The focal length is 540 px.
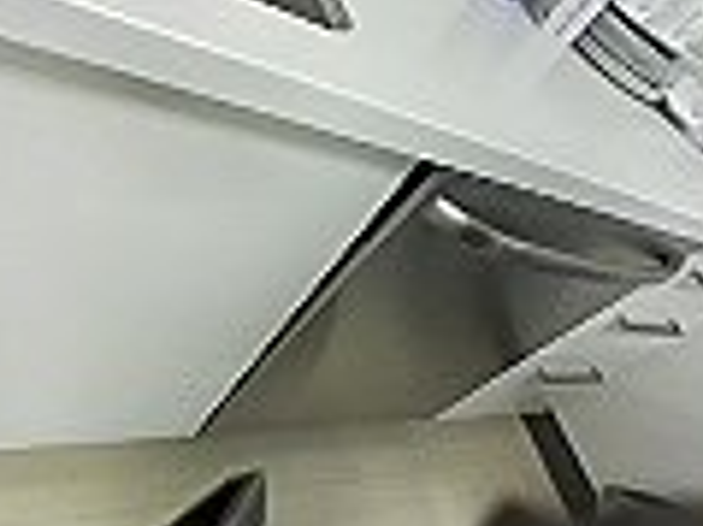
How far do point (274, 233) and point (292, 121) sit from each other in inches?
6.08

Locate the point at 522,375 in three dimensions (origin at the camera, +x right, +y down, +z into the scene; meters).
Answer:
(0.402, 0.265, 1.274)

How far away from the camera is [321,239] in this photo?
2.031 ft

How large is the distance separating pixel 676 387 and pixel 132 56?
1468 mm

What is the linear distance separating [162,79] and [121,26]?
0.04 metres

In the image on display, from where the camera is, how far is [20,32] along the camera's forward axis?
12.55 inches

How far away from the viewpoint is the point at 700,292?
44.57 inches

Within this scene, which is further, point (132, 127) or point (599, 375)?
point (599, 375)

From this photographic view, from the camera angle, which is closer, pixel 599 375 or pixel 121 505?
pixel 121 505

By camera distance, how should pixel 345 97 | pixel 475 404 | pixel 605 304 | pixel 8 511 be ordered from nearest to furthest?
1. pixel 345 97
2. pixel 8 511
3. pixel 605 304
4. pixel 475 404

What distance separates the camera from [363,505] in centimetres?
122.9

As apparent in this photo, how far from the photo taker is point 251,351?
0.82 meters

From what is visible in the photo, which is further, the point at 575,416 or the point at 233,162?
the point at 575,416

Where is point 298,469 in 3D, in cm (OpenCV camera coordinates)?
(-12.0, 46.4, 119.5)

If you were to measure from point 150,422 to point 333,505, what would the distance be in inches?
19.22

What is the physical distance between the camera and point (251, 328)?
0.76 metres

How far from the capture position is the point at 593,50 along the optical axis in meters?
1.09

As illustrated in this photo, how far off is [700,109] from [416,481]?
1.08 meters

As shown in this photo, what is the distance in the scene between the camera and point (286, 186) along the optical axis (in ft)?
1.75

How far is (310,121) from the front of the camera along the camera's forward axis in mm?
435

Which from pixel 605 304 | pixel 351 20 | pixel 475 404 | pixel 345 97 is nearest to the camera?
pixel 345 97

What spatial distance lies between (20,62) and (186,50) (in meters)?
0.12

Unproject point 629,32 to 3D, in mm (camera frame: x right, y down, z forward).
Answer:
(538, -448, 1060)
